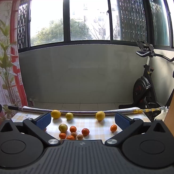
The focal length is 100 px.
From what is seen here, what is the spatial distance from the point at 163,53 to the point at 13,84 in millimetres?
1882

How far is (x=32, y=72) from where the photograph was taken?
155.4 centimetres

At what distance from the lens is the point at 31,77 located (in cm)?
158.8

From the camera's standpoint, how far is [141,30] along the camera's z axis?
1.442 meters

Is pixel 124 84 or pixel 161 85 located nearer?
pixel 161 85

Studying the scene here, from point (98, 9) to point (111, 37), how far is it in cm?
55.4

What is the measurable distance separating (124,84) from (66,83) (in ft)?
3.116

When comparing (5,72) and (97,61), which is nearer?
(5,72)

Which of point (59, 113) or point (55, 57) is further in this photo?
point (55, 57)

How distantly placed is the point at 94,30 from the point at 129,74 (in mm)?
914

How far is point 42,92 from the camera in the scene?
5.504 ft

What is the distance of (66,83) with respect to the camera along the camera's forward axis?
161.0 cm

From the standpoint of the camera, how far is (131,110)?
0.607 m

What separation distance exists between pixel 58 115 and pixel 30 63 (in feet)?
4.460

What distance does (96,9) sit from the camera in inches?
51.46

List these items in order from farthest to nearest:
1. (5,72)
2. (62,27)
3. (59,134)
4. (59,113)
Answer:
(62,27), (5,72), (59,113), (59,134)

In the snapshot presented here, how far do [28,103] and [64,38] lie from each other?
4.415ft

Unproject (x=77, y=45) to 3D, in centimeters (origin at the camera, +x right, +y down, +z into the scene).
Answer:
(-14.0, -61.5, 140.2)

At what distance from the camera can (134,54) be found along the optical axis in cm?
141.1

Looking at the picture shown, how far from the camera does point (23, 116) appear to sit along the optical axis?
22.54 inches

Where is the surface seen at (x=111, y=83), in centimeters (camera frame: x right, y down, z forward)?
(40.1, -6.2, 158.4)

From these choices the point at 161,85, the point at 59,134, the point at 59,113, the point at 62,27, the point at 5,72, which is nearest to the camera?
the point at 59,134

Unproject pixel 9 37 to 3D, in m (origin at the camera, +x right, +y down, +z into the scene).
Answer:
(-0.805, -0.533, 0.715)
